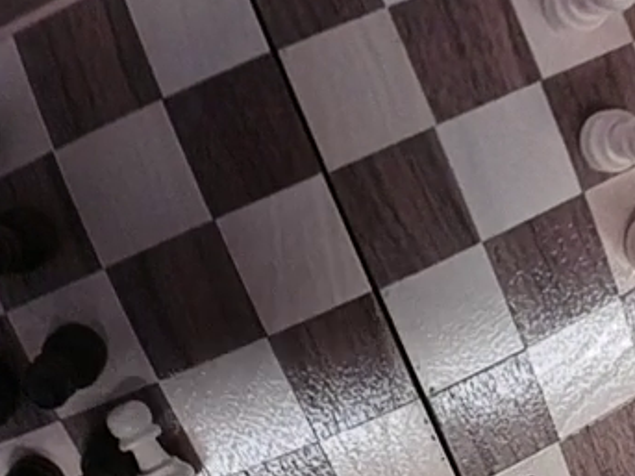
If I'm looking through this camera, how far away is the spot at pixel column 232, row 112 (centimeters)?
14.9 centimeters
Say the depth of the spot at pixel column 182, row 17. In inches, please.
5.7 inches
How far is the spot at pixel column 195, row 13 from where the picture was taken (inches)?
5.7 inches
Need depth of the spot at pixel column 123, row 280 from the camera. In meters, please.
0.153 meters
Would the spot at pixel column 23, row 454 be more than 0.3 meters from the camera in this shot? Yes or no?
No
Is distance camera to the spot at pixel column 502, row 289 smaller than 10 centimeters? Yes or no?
No
